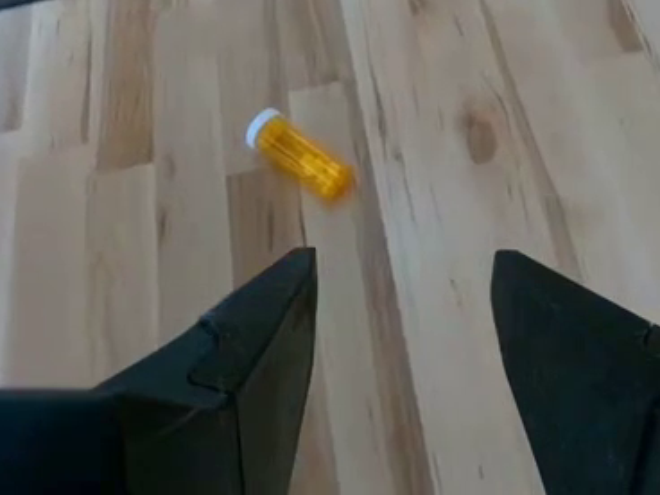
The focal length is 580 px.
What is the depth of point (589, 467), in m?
0.073
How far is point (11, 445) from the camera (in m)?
0.035
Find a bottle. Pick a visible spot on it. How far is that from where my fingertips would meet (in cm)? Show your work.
Where the fingertips would meet: pixel (416, 278), depth ≈ 11.0 cm
Bottle: pixel (277, 138), depth ≈ 33.2 cm
Forward = object depth − fingertip depth = 33.2 − 11.0 = 22.2 cm
Right of the fingertips ≈ -5.9 cm
Down from the fingertips ≈ -4.1 cm
Total distance = √(forward² + right² + down²) = √(22.2² + (-5.9)² + (-4.1)²) = 23.3 cm
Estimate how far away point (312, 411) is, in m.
0.289
